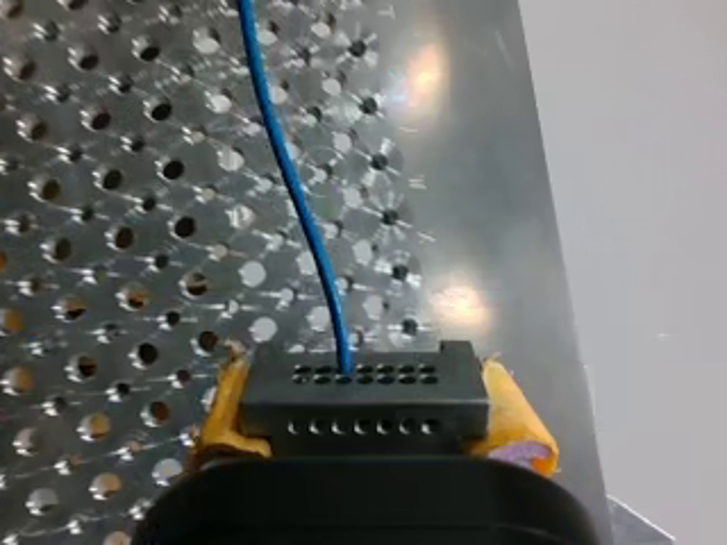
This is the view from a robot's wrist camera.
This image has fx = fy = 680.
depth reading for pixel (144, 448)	8.9 in
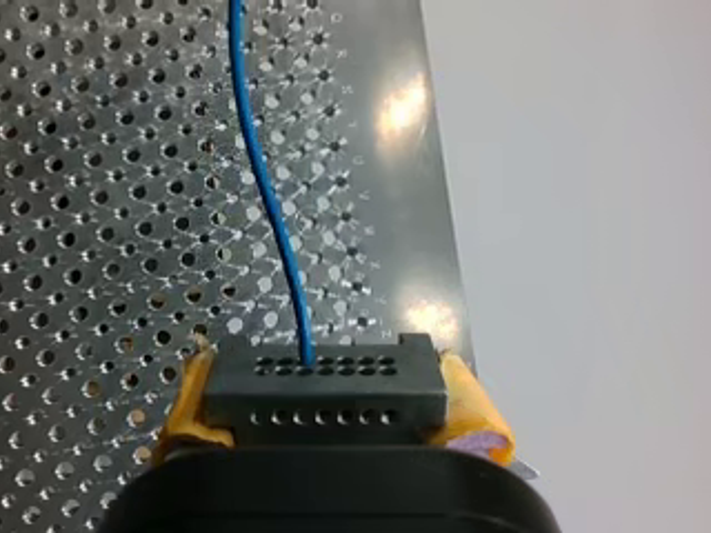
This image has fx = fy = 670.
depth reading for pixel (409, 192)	15.1 in
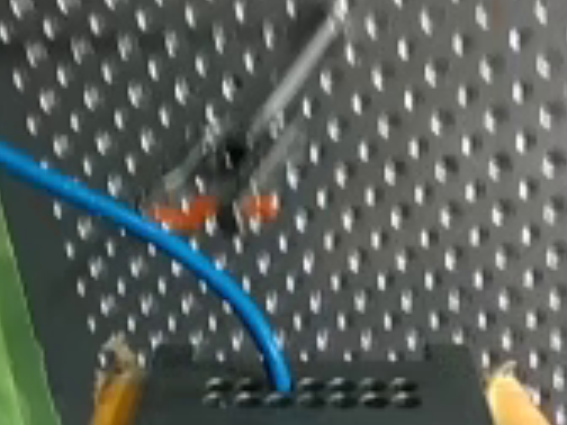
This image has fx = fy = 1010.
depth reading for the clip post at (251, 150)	10.6 in
